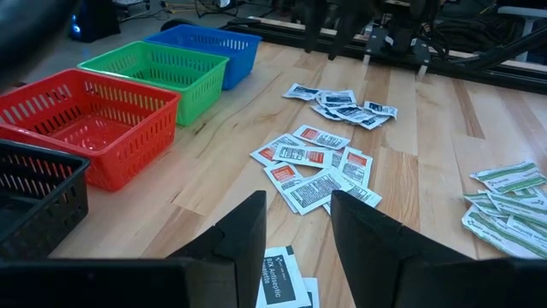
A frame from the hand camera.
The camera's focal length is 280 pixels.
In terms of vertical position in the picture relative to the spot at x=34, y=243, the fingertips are further up.
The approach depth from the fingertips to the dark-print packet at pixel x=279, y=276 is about 6.0 cm.
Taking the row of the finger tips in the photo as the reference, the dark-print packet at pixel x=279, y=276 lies below it.
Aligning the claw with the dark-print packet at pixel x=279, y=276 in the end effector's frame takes 0.7 cm left and 9.3 cm down.
